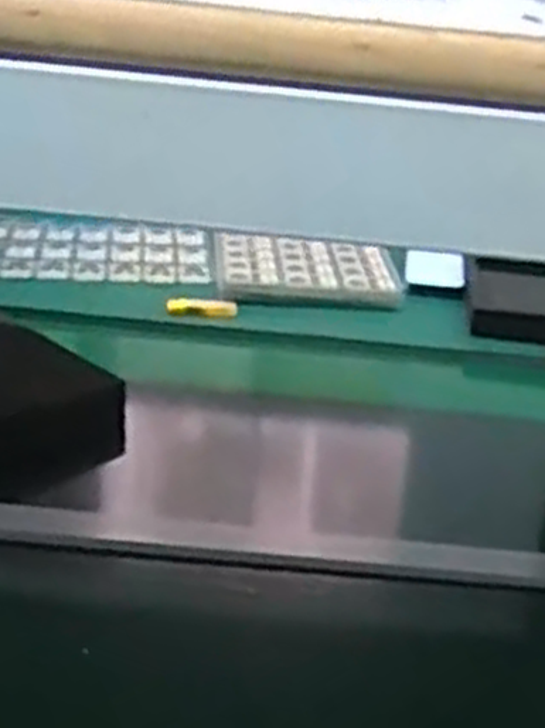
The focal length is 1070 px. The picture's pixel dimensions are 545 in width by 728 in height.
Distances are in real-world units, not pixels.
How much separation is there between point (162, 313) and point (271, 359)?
0.146m

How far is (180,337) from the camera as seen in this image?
1350 mm

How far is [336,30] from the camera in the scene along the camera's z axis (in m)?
0.292

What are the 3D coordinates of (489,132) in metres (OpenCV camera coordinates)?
(0.061, -0.065, 0.306)

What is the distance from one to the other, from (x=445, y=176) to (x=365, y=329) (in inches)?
41.07

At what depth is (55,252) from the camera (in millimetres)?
1493

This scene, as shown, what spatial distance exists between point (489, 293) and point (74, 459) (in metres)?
0.698

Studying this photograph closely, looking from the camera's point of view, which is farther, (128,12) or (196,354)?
(196,354)

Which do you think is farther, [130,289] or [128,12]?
[130,289]

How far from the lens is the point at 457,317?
4.562ft

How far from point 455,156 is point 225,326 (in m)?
1.043

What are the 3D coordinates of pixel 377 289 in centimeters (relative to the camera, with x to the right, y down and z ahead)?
(13.9, -9.7, 142.0)

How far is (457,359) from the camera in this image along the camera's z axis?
135.3 cm

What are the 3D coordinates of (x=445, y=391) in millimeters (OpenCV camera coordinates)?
(219, 35, 1349)

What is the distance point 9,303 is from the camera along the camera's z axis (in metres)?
1.326

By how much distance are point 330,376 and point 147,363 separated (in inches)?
8.97

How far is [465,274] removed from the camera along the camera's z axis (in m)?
1.433

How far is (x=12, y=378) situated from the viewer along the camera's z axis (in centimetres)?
105.6

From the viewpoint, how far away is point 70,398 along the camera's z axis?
1.036 m

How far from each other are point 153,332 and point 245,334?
0.369ft
